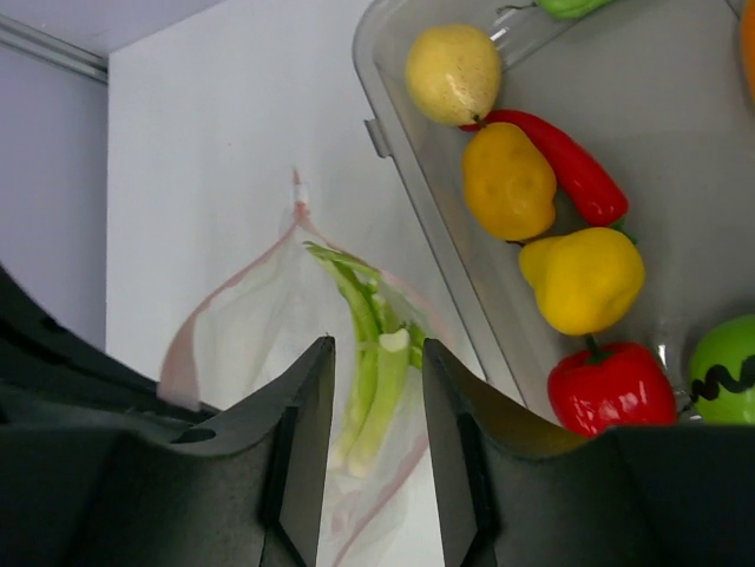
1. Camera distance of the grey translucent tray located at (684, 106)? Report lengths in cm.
approx. 32.9 centimetres
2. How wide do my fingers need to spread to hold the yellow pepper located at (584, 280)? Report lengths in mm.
approx. 73 millimetres
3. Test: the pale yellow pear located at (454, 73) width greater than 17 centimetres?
no
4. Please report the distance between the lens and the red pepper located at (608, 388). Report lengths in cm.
approx. 29.0 centimetres
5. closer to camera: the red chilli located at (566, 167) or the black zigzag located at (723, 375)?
the black zigzag
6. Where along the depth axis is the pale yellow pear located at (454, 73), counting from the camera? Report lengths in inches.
approx. 13.5 inches
